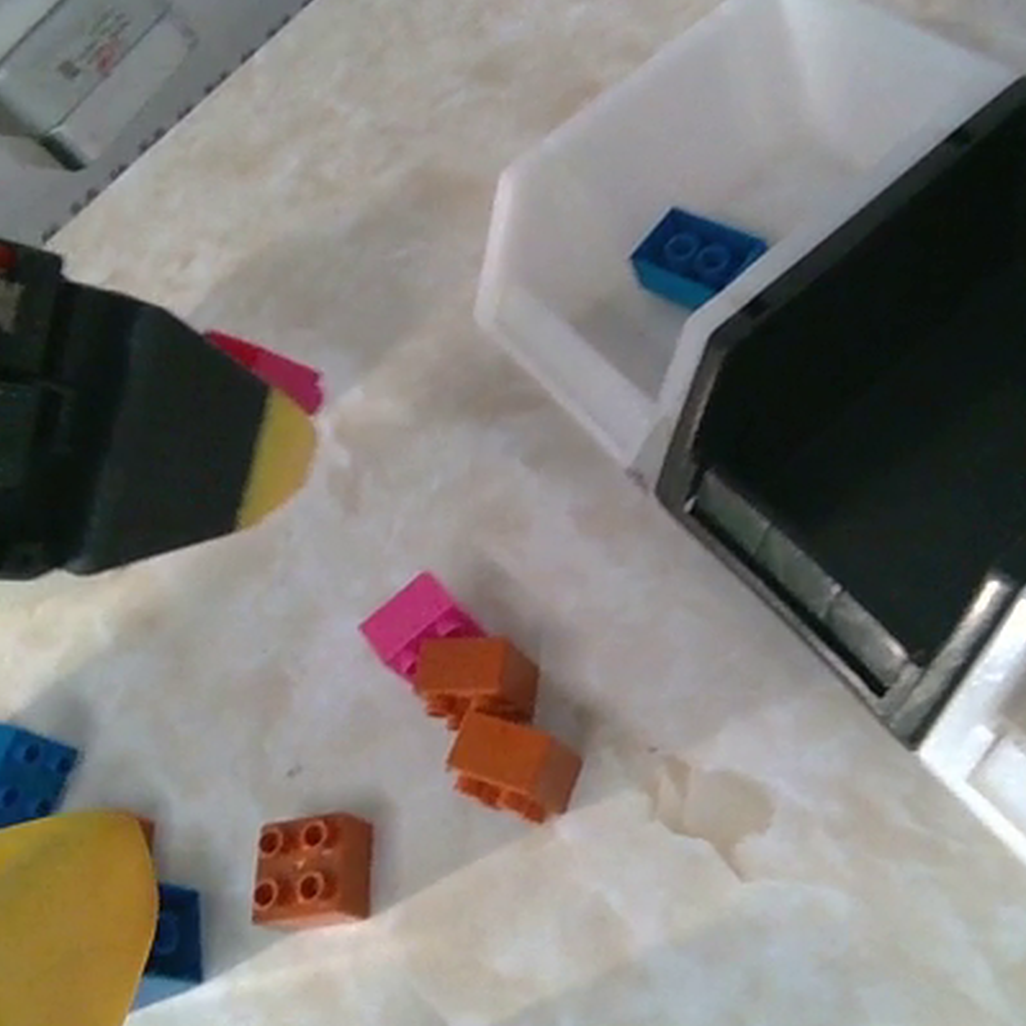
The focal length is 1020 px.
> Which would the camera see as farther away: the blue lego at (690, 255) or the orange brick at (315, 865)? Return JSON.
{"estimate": "blue lego"}
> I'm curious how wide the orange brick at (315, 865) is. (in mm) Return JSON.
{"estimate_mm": 36}
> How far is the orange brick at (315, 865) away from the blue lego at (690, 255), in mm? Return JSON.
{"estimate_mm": 259}
